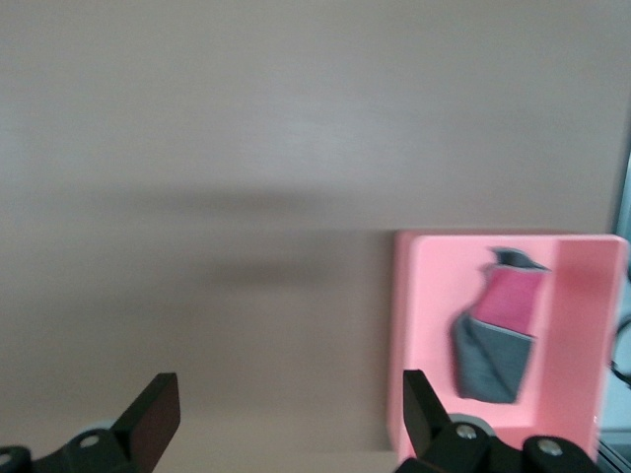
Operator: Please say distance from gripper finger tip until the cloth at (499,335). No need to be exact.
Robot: 42 centimetres
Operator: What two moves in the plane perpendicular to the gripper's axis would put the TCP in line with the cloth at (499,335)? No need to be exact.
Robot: right: 25 centimetres, down: 11 centimetres
